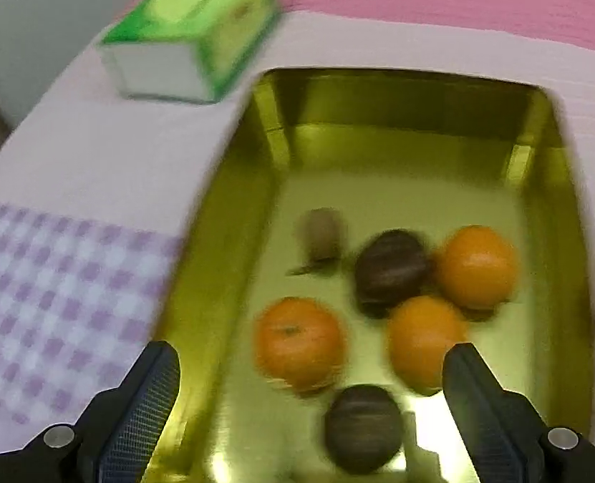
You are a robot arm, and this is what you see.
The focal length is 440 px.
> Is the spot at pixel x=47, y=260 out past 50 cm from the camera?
No
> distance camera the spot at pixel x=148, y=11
Roughly 29.1 cm from the viewpoint.
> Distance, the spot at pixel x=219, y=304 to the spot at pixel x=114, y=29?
Around 23.1 cm.
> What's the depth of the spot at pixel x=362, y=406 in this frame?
The spot at pixel x=362, y=406 sits about 16.5 cm away.
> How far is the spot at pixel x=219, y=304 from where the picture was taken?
The spot at pixel x=219, y=304 sits about 22.0 cm away.
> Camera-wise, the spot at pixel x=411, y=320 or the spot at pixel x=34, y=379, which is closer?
Looks like the spot at pixel x=411, y=320.
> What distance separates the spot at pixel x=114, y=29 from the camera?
It's 29.1 cm away.
